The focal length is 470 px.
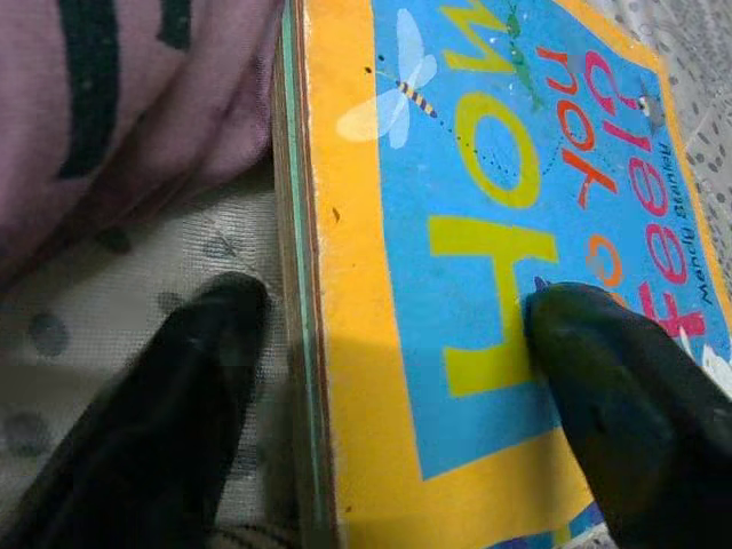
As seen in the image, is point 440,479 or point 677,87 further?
point 677,87

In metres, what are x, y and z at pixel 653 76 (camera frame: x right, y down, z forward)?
(0.121, -0.084, 0.195)

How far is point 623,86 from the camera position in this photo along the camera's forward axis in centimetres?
17.1

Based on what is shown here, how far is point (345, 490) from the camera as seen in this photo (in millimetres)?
69

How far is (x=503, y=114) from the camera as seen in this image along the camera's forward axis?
0.12 meters

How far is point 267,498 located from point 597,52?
0.576 ft

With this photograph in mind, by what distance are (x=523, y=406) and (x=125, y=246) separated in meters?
0.09

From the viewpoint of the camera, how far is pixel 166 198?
0.296 ft

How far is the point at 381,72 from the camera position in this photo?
9.3 cm

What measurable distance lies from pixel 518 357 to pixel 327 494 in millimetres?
49

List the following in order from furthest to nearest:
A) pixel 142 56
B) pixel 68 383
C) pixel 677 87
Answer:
pixel 677 87, pixel 68 383, pixel 142 56

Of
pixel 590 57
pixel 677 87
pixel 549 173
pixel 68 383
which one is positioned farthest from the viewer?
pixel 677 87

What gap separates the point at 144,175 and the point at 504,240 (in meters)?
0.07

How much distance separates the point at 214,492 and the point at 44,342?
42 millimetres

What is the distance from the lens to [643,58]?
194mm

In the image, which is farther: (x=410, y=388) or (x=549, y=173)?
(x=549, y=173)

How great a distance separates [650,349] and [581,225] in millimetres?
67

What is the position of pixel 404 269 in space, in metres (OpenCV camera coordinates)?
(0.006, -0.001, 0.085)

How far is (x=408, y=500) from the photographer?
0.07 meters

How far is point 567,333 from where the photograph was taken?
0.275ft

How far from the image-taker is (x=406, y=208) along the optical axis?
89mm

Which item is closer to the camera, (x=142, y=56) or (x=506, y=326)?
(x=142, y=56)

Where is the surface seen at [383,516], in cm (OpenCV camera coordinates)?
(0.2, 3.8, 7.2)
